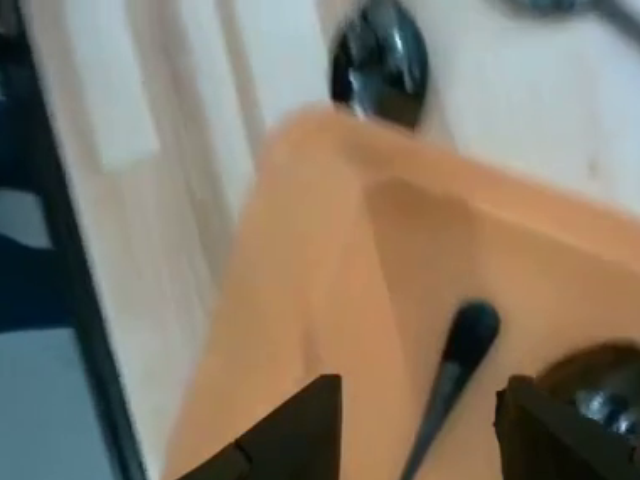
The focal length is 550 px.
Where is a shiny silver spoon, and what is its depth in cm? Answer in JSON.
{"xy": [381, 49], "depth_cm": 20.2}
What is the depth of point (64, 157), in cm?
26.2
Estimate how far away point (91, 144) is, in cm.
25.6
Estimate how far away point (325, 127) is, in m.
0.220
